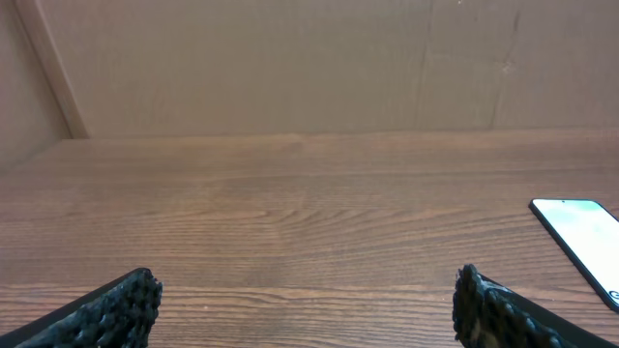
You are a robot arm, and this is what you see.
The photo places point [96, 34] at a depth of 0.557m.
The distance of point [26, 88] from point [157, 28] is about 0.286m.
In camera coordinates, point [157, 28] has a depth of 0.546m.
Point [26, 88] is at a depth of 0.587m.
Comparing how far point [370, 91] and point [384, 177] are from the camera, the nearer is point [384, 177].
